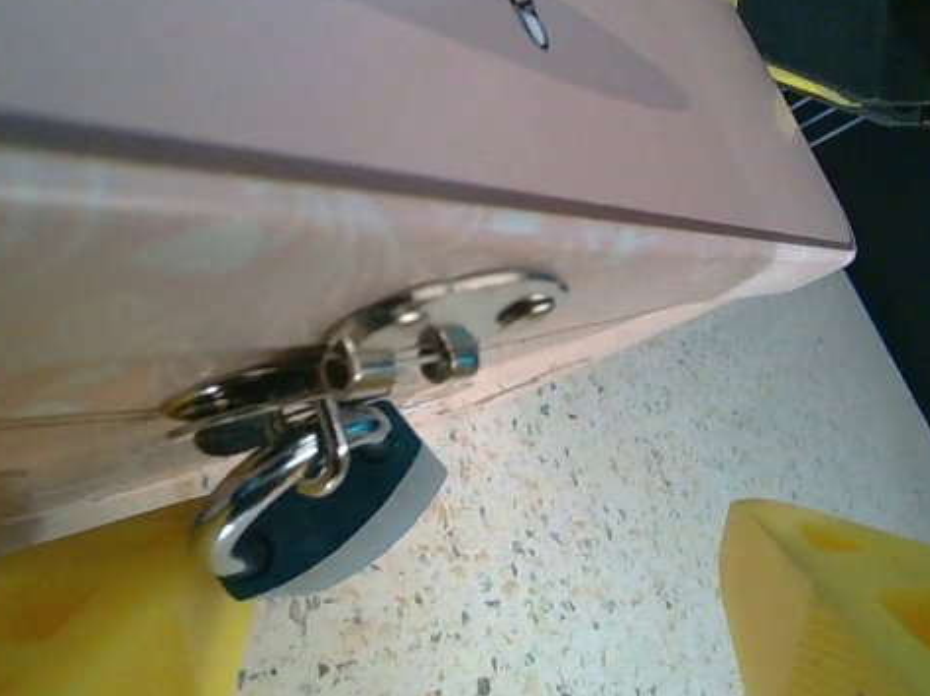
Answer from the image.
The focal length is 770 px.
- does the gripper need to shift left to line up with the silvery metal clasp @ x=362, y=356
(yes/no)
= yes
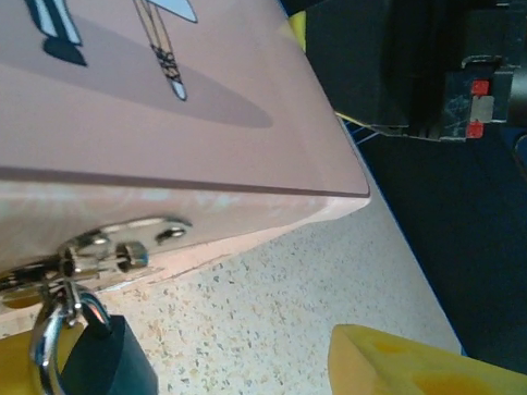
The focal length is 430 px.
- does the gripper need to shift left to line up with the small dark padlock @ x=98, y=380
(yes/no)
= yes
